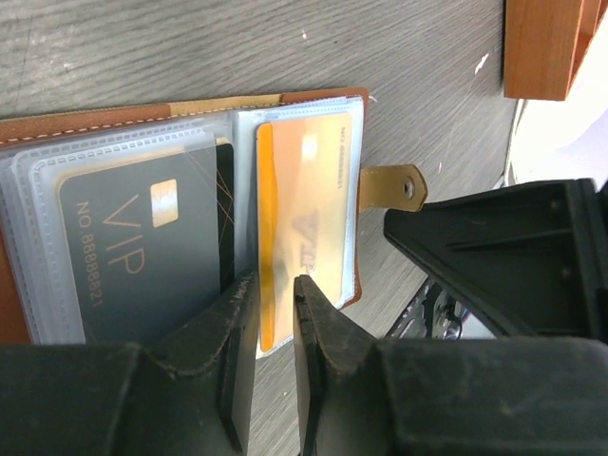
Q: Is the grey VIP card at pixel (134, 257) or is the orange card at pixel (309, 218) the farther one from the camera?
A: The orange card.
Q: What's the as-the-crow-flies distance from the grey VIP card at pixel (134, 257) to the orange card at pixel (309, 218)?
A: 7.3 cm.
Q: What's the depth of the point at (481, 204) in this frame?
A: 19.1 cm.
